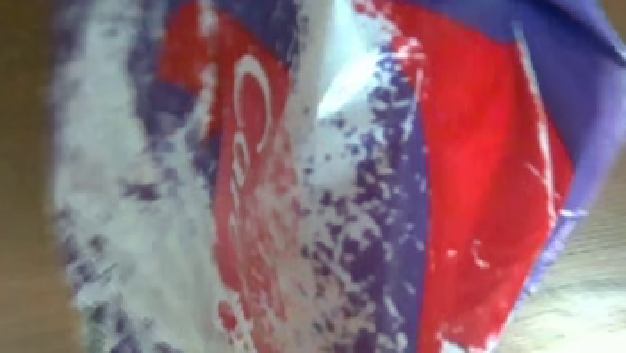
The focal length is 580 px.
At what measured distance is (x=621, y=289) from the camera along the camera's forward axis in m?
0.249

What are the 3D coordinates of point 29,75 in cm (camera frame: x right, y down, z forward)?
(-10.3, -3.6, 22.0)

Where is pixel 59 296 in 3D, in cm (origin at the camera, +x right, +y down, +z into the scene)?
(-10.1, 4.8, 23.2)

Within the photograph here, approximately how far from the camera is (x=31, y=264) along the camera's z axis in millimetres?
230

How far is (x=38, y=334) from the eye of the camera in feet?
0.769

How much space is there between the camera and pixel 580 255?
24.5 cm

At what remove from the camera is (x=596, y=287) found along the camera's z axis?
9.77 inches

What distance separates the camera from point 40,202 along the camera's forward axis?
8.92 inches

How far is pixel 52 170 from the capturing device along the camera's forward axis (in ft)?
0.731

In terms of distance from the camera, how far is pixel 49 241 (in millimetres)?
229

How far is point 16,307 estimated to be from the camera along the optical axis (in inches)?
9.14

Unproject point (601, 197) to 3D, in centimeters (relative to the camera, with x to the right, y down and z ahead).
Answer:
(12.4, 0.9, 24.1)
